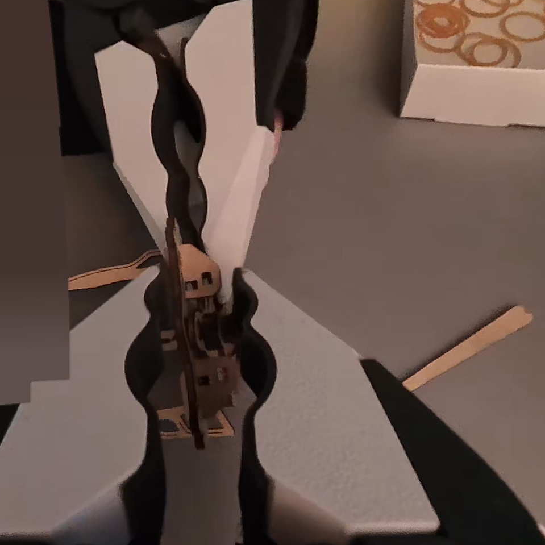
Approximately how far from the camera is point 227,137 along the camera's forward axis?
16.0cm

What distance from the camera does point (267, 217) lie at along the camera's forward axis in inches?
9.57

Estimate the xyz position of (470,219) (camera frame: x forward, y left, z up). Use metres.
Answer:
(0.245, -0.095, 0.024)

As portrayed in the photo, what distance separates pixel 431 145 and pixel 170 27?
0.510 ft

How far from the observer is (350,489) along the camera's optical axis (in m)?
0.069

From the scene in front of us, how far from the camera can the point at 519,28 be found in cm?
31.9

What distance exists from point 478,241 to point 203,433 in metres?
0.161

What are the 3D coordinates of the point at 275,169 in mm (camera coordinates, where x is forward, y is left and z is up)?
(259, 1, 55)

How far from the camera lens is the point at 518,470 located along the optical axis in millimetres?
185

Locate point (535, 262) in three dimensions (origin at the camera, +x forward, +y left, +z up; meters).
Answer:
(0.233, -0.118, 0.003)

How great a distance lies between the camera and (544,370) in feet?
0.676

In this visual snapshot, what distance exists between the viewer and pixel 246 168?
6.32 inches

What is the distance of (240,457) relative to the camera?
0.180 metres

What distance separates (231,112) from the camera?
6.26 inches

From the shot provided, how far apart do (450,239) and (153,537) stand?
0.622 feet

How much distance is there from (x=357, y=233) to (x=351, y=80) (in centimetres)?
11.3
